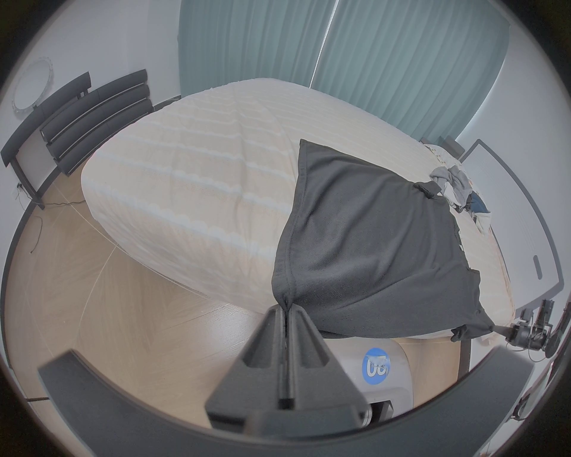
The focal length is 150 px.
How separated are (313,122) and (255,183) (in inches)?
15.25

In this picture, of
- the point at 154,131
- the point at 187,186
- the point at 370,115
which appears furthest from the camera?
the point at 370,115

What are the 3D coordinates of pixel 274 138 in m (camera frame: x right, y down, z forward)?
(-0.025, -0.218, 0.341)

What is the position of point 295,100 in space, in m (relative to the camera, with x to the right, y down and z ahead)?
(0.056, -0.615, 0.606)

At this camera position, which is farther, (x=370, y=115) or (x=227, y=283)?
(x=370, y=115)

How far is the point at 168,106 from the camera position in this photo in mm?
347

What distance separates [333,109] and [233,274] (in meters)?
0.909

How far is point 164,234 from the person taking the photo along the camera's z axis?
196mm

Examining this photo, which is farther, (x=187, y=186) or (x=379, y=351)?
(x=379, y=351)

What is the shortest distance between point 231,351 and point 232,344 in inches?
1.11

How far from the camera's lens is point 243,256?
0.197 meters

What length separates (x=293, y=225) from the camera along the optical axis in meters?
0.206

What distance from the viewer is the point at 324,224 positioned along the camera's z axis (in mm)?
215

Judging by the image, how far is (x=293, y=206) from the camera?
0.237 metres

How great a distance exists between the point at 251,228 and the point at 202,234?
67 mm

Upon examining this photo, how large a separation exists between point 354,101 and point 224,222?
5.871 ft

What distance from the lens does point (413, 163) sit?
1.760 feet

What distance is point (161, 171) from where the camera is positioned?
0.219 meters

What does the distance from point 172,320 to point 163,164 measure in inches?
20.32

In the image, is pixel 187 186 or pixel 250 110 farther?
pixel 250 110

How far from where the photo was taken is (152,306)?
16.67 inches

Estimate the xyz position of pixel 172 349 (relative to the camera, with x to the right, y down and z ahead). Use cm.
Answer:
(-38.5, 41.6, 37.0)

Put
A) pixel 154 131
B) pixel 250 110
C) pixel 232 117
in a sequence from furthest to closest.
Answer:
pixel 250 110
pixel 232 117
pixel 154 131
